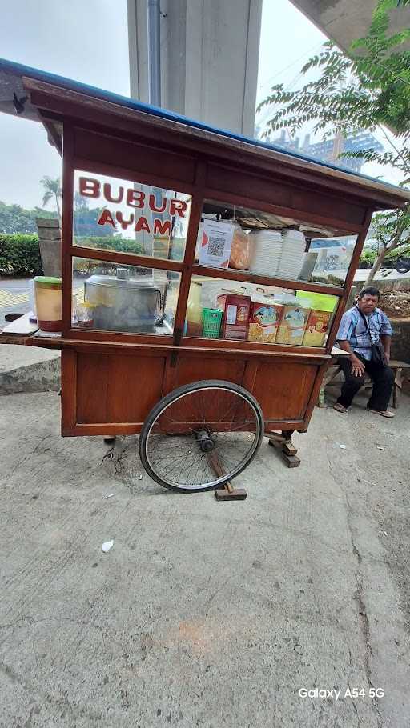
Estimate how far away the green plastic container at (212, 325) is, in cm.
211.1
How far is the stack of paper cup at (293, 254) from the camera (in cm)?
209.0
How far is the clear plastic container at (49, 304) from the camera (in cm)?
183.5
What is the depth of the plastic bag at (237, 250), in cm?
202.7
